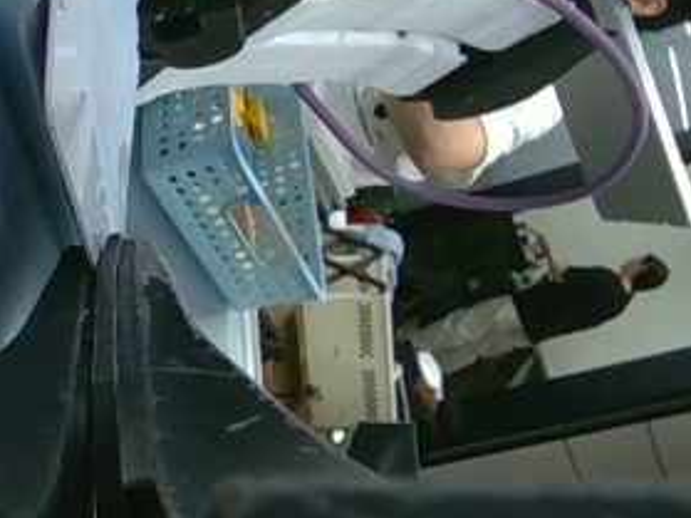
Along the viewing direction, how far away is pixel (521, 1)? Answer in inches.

20.2

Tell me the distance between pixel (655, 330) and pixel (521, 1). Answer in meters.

4.158

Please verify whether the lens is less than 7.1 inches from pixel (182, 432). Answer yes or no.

Yes

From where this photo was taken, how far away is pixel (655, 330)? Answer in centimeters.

451.3

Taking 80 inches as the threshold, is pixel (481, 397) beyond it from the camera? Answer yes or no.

Yes

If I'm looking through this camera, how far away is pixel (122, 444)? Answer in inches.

3.3

